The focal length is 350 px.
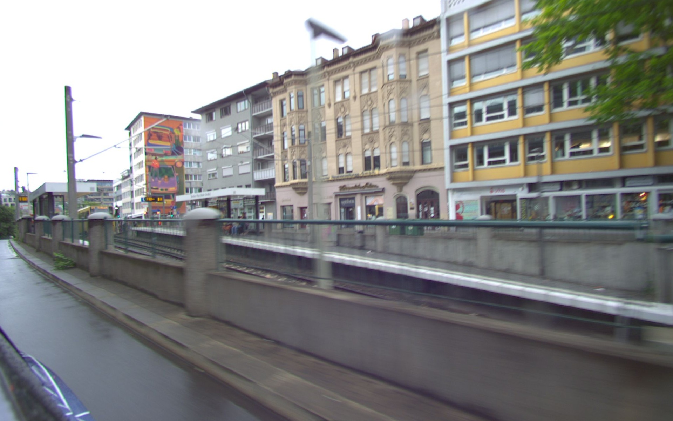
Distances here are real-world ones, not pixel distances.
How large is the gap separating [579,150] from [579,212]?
13.3 ft

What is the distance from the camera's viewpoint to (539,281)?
11.0 metres

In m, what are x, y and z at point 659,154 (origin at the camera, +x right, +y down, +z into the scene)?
(19.21, -3.09, 20.48)

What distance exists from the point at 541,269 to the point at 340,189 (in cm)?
2508

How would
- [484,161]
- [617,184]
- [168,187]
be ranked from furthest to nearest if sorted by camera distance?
[168,187] > [484,161] > [617,184]

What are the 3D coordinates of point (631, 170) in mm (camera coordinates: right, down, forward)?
(17874, -2255, 20832)

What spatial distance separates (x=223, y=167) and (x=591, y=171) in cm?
4124

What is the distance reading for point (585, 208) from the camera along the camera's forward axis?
22.8 m

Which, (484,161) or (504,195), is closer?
(504,195)

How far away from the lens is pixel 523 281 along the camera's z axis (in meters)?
10.9

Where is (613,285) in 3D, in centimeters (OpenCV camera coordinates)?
(815, 213, 1011)

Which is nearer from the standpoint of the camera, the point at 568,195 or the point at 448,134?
the point at 568,195

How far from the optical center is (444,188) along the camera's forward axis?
1130 inches

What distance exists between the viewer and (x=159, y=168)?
7273 cm

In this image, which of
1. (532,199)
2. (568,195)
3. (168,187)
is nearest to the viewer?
(568,195)

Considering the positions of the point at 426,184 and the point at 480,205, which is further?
the point at 426,184

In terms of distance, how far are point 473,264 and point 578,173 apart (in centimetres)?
1481

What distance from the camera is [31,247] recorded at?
689 inches

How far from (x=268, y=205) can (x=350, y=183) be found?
41.1 ft

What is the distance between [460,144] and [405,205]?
700 cm

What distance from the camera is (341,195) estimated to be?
35.6 m

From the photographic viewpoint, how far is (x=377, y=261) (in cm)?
1358

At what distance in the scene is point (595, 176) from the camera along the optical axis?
2194 cm
